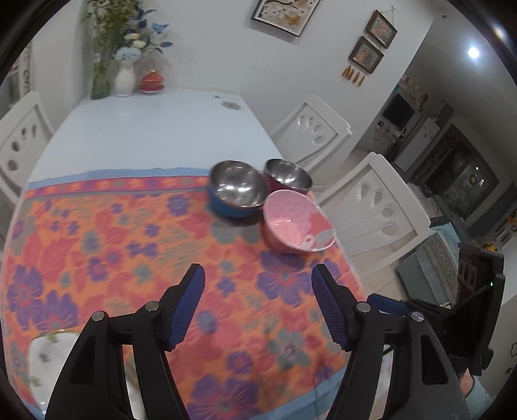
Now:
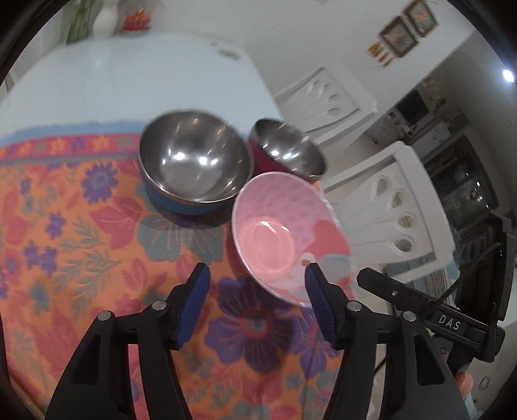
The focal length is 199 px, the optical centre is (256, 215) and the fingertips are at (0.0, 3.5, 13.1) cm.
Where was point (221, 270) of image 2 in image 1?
[260, 247]
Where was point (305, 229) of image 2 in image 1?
[305, 220]
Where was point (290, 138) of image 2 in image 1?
[288, 169]
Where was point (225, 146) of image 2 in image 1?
[252, 179]
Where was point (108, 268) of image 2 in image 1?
[195, 250]
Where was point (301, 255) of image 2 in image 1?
[305, 237]
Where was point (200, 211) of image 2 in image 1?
[247, 214]
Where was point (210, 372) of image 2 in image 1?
[261, 305]
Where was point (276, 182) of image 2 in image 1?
[283, 195]
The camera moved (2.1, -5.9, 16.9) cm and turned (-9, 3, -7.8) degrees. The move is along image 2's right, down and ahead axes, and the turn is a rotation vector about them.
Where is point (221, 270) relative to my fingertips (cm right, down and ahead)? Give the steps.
Same point in image 1: (260, 247)
Lens distortion: small
Without the rotation = (260, 247) rotated by (9, -3, 7.8) degrees = (247, 215)
Disparity in y = 215 - 270 = -55 px
Pixels from centre = 215 - 215 = 0 px
Depth = (focal length × move down - pixels from centre × move ahead) / disparity = (199 × (-5.9) - 0 × 16.9) / (-55) = (-1174.1 - 0) / (-55) = -1174.1 / (-55) = 21.3 cm
Right of the camera ≈ -3.9 cm
Down from the camera ≈ 6.0 cm
Offset = (right, down, depth) - fingertips = (-3.9, 6.0, 21.3) - (0.0, 3.5, 13.1) = (-3.9, 2.5, 8.2) cm
Between the fingers? no
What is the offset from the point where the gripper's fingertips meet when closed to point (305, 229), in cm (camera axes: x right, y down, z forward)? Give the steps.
Same point in image 1: (305, 220)
Lens distortion: small
Without the rotation = (305, 220) rotated by (9, -3, 7.8) degrees = (295, 195)
Disparity in y = 195 - 229 = -34 px
Pixels from centre = 195 - 215 = -20 px
Depth = (focal length × move down - pixels from centre × move ahead) / disparity = (199 × (-5.9) - (-20) × 16.9) / (-34) = (-1174.1 - (-338)) / (-34) = -836.1 / (-34) = 24.6 cm
Right of the camera ≈ 6.2 cm
Down from the camera ≈ 1.7 cm
Offset = (right, down, depth) - fingertips = (6.2, 1.7, 24.6) - (0.0, 3.5, 13.1) = (6.2, -1.8, 11.5) cm
Between the fingers? no
